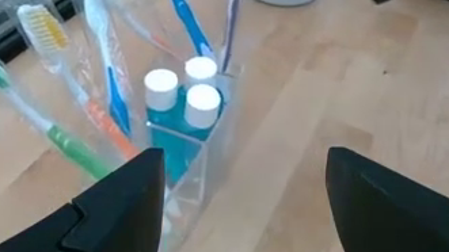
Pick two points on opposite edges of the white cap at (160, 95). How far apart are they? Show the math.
Physical size ≈ 2.8 cm
Endpoints: (160, 69), (160, 110)
Size in the image = 110 - 69 = 41 px
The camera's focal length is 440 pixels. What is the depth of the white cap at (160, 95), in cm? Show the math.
Distance = focal length × physical size / size in the image = 440 × 2.8 / 41 = 30.0 cm
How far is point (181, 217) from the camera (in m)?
0.327
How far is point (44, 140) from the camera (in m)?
0.371
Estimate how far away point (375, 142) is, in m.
0.387
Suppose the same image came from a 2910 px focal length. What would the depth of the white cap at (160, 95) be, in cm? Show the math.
Distance = focal length × physical size / size in the image = 2910 × 2.8 / 41 = 198.7 cm
